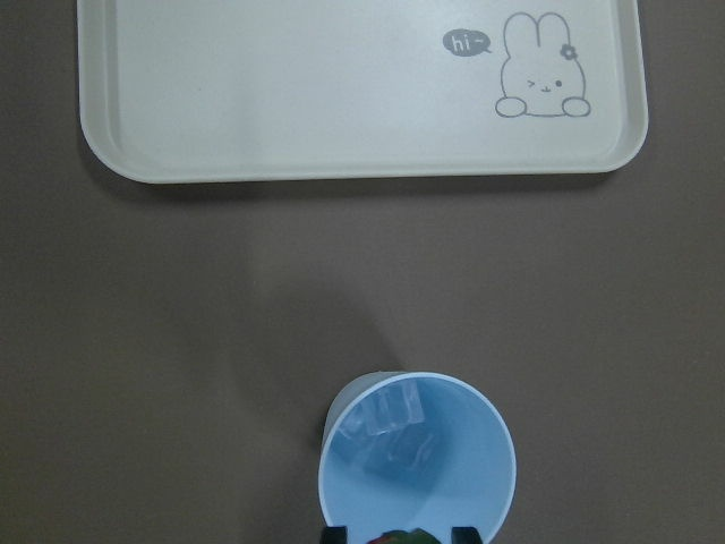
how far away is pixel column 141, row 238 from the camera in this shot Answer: 0.265 metres
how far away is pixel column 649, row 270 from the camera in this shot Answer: 0.312 metres
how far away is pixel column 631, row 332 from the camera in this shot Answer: 0.308 metres
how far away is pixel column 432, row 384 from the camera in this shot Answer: 0.221 metres
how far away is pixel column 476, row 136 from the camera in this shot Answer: 0.298 metres
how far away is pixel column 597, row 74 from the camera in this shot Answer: 0.314 metres
